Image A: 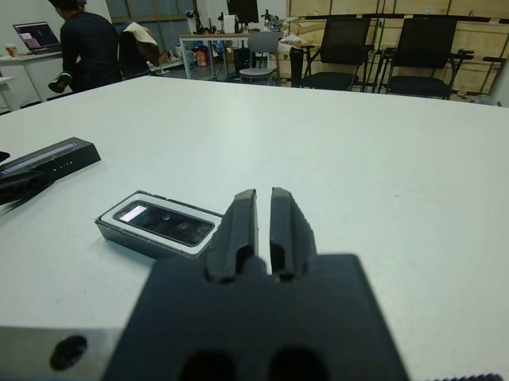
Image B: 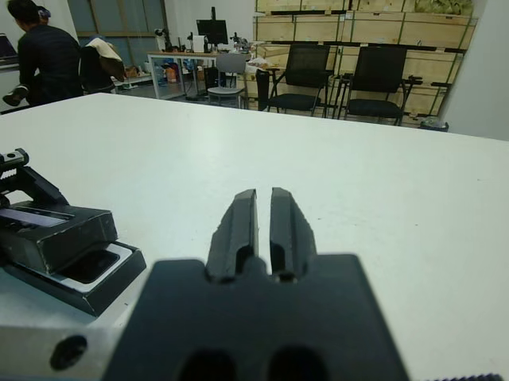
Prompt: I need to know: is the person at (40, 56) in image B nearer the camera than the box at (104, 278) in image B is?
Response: No

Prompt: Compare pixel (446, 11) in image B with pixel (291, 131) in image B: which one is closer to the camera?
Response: pixel (291, 131) in image B

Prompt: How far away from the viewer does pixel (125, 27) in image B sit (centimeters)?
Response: 411

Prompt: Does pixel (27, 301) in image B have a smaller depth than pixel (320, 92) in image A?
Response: Yes

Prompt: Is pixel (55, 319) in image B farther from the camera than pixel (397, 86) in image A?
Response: No

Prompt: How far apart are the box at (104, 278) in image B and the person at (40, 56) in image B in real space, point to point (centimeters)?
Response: 259

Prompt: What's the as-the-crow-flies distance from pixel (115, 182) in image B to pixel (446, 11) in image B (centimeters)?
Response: 337

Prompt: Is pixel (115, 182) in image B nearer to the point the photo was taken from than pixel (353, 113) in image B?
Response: Yes

